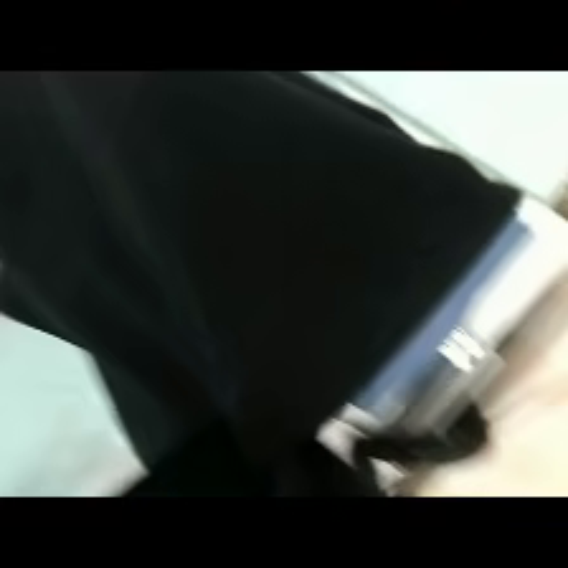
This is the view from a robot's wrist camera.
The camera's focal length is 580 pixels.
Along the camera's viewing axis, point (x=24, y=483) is 485 millimeters out.
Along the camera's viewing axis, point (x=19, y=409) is 462 millimeters out.
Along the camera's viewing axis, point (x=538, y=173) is 416 millimeters out.
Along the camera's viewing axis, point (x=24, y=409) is 462 millimeters out.
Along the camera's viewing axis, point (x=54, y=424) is 468 millimeters out.
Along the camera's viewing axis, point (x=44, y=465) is 480 millimeters out.
